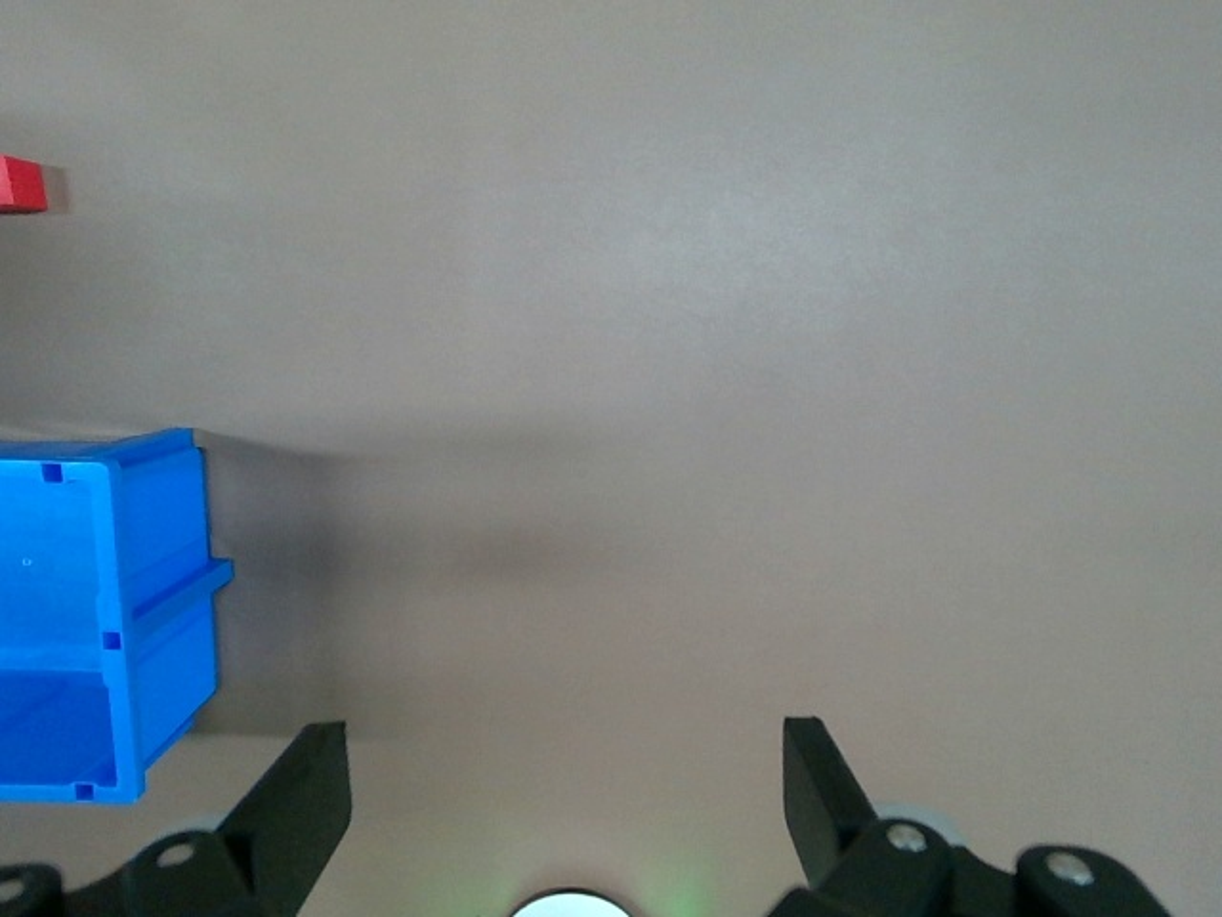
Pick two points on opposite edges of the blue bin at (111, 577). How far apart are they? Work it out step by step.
Actual size ≈ 25.3 cm
Edges: (116, 442), (116, 801)
Size in pixels = 801 - 442 = 359 px
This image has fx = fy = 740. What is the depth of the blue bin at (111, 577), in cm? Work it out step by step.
Depth = focal length × actual size / size in pixels = 740 × 25.3 / 359 = 52.2 cm
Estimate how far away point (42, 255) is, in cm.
59.3
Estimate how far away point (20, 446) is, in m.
0.604
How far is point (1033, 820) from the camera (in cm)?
69.1
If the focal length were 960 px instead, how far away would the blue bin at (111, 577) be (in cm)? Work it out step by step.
Depth = focal length × actual size / size in pixels = 960 × 25.3 / 359 = 67.7 cm
